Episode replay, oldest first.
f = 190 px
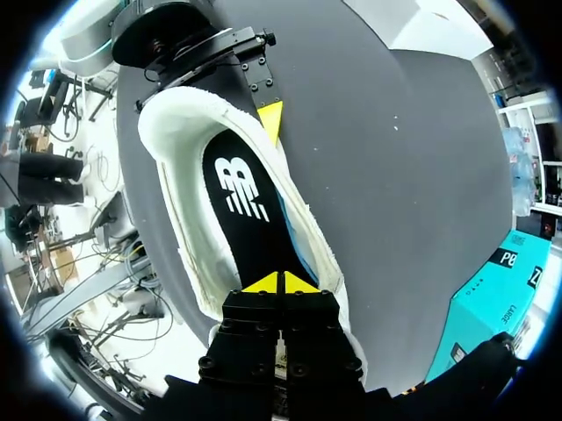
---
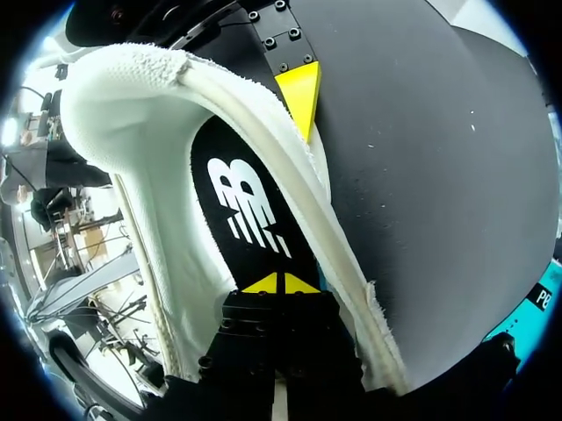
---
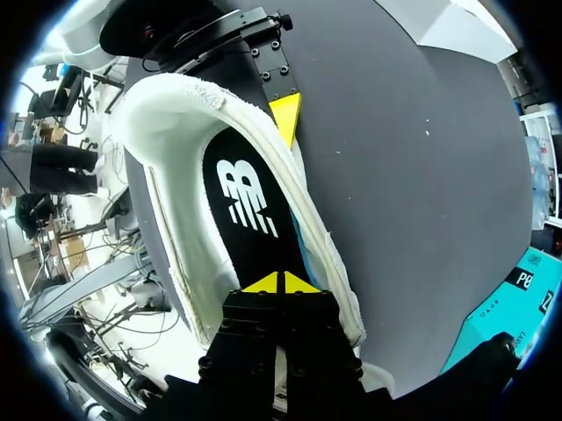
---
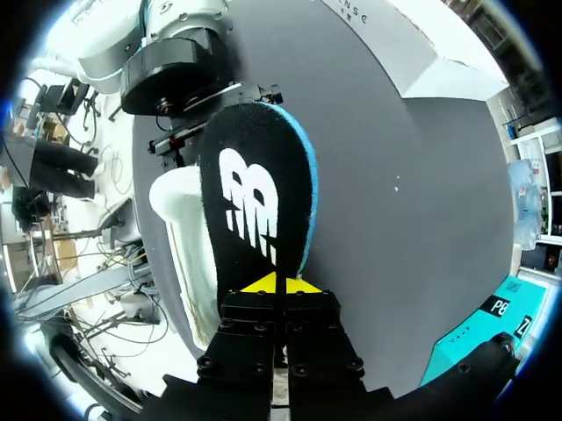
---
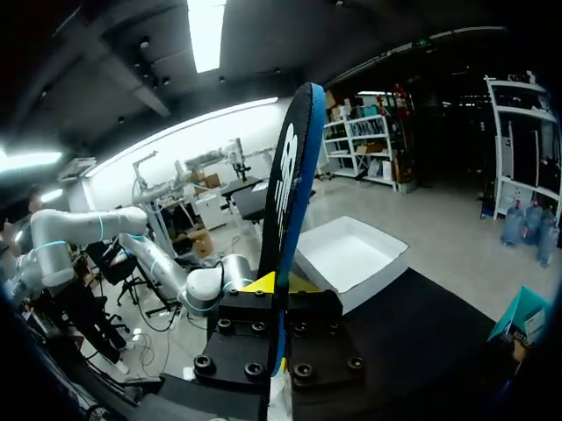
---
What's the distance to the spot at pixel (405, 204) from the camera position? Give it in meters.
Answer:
2.442 m
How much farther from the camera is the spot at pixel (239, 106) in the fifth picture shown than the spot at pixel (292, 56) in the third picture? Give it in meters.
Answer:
3.886 m
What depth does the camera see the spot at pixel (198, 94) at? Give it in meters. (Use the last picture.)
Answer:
3.683 m
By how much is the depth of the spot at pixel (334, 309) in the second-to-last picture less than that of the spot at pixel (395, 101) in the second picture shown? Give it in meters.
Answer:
0.021 m
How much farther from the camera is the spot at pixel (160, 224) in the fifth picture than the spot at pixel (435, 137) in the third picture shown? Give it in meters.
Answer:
1.647 m
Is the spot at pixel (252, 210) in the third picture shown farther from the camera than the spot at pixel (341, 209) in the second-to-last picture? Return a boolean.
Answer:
False
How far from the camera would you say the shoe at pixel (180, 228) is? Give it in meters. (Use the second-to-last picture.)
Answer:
0.124 m
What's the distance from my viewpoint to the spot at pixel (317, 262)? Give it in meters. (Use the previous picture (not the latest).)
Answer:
0.194 m
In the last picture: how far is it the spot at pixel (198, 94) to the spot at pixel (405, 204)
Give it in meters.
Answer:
5.031 m
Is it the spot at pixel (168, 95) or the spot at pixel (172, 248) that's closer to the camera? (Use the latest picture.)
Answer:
The spot at pixel (172, 248)
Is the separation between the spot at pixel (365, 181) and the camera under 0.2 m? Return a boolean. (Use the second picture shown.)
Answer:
True
